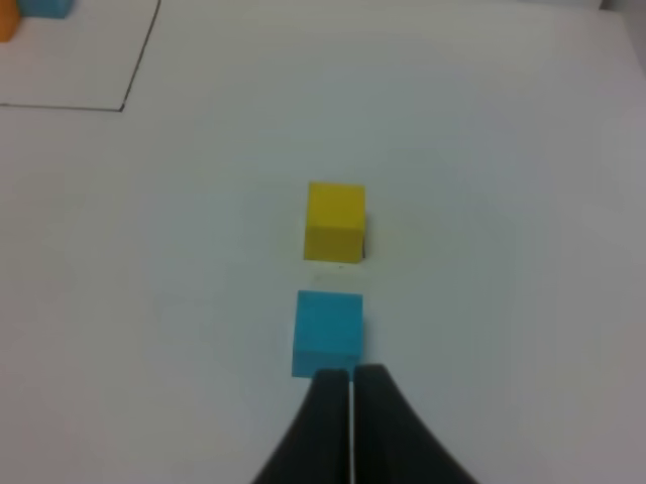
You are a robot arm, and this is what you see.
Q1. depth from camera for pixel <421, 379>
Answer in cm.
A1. approximately 38.4 cm

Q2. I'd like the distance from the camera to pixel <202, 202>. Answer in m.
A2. approximately 0.460 m

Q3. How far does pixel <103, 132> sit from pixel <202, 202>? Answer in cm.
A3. approximately 11.0 cm

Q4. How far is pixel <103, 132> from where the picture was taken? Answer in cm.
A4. approximately 49.7 cm

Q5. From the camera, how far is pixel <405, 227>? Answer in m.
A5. approximately 0.460 m

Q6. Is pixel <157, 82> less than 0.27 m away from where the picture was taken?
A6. nope

